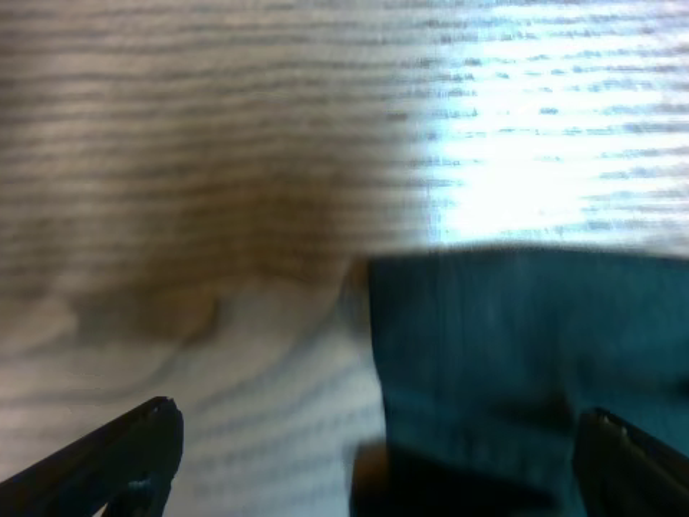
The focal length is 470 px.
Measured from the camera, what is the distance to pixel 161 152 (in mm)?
114

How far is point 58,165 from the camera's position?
0.381 ft

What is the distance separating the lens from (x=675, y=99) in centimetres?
10.1

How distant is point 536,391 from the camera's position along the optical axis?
0.114 m

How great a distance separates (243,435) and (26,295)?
0.064m

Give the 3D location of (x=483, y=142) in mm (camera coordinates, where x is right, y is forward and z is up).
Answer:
(32, 107, 27)

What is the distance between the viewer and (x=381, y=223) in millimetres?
111

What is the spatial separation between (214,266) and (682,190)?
0.373ft

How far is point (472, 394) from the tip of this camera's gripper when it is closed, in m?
0.033

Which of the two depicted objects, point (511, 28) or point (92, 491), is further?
point (511, 28)

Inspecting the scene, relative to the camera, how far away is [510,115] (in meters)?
0.105

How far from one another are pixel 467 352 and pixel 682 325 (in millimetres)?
54

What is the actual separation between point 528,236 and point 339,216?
4.6 centimetres

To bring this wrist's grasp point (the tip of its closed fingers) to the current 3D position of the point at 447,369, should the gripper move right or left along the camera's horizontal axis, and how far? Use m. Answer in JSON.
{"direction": "right", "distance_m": 0.019}

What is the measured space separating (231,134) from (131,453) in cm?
7.0

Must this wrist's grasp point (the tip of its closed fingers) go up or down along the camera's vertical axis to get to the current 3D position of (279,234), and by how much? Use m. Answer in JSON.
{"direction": "up", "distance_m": 0.040}

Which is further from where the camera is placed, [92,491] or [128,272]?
[128,272]

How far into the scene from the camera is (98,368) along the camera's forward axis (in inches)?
4.84

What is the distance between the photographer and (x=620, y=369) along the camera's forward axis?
0.364 ft

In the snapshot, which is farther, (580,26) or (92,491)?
(580,26)

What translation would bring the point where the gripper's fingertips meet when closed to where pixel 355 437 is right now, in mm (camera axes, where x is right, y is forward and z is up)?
(-4, 25, -12)

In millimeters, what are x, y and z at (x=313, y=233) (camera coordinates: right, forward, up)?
(-7, 113, 6)

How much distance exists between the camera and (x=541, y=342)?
11.2 centimetres

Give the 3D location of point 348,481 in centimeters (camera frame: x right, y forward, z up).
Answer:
(0.1, 12.2, -5.8)

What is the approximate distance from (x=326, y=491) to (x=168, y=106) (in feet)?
0.340
